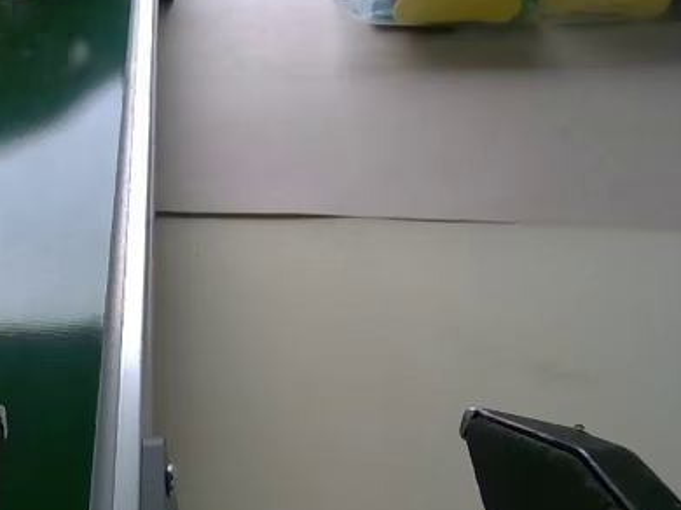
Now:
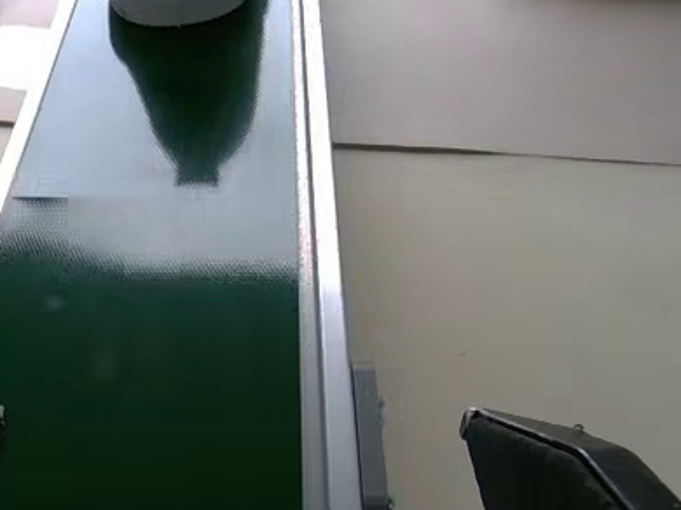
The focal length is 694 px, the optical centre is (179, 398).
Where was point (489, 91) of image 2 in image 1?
[334, 157]
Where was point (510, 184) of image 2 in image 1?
[347, 245]
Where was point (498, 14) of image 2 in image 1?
[346, 84]
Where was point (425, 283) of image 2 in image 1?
[263, 345]
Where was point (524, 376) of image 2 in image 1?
[348, 430]
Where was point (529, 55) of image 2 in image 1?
[372, 122]
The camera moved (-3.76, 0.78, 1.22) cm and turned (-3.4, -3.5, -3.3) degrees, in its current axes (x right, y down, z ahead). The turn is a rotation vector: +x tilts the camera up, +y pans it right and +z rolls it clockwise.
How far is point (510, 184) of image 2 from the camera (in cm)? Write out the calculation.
Match in image 1: (347, 245)
Lens distortion: small
With the camera's turn undone = (347, 245) rotated by (3.4, 3.5, 3.3) degrees = (406, 210)
Shift in x = 406 - 510 = -104 px
Pixels from centre = 406 - 179 = 227 px
Depth = (focal length × move right - pixels from centre × move ahead) / shift = (694 × (-3.76) - 227 × 1.22) / (-104) = (-2609.44 - 276.94) / (-104) = -2886.38 / (-104) = 27.8 cm
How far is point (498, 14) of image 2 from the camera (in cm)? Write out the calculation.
Match in image 1: (346, 84)
Lens distortion: too large to triangulate
Depth by eye ≈ 34.6 cm
